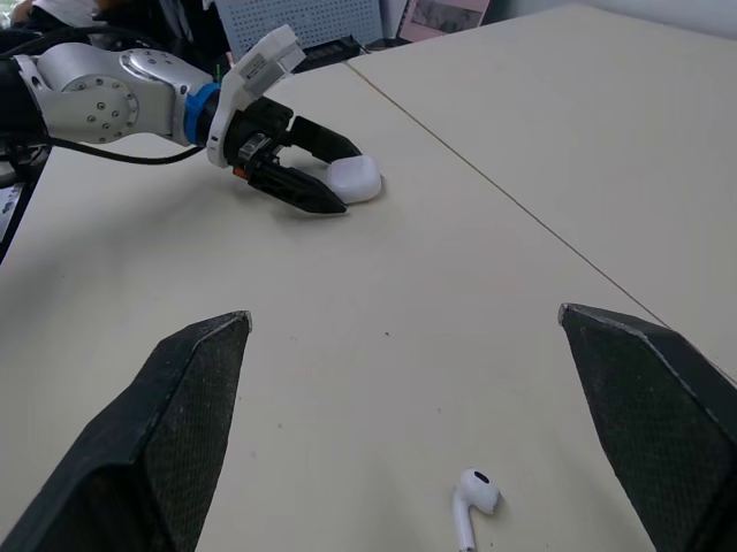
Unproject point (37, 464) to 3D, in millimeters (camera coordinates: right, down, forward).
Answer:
(-167, 93, 221)

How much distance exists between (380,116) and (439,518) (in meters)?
0.404

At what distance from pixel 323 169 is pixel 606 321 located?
0.350 m

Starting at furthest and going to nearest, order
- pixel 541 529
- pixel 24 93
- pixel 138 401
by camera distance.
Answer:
pixel 24 93 → pixel 541 529 → pixel 138 401

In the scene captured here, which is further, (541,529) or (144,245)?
(144,245)

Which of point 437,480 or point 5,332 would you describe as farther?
point 5,332

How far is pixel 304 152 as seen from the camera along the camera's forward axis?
16.99 inches

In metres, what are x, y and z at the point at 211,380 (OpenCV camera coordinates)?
(-0.028, 0.018, 0.078)

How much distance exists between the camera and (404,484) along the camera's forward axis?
0.631 ft

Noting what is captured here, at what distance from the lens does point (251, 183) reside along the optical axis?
1.154 ft

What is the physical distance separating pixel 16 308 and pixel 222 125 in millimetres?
197

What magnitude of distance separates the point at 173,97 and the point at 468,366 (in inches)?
11.82

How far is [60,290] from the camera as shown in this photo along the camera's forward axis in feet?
1.062

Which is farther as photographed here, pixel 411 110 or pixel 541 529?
pixel 411 110

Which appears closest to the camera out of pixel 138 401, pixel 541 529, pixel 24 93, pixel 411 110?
pixel 138 401

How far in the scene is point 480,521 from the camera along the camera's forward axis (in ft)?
0.583

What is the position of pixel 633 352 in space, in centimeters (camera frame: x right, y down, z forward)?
(4.5, 1.3, 7.5)

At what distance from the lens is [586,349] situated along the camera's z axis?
0.091 metres

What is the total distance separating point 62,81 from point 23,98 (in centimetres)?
2.7

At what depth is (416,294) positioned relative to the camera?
10.92 inches

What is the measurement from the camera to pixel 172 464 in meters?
0.063

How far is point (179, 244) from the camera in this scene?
347 mm

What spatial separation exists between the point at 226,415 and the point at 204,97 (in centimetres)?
32.7
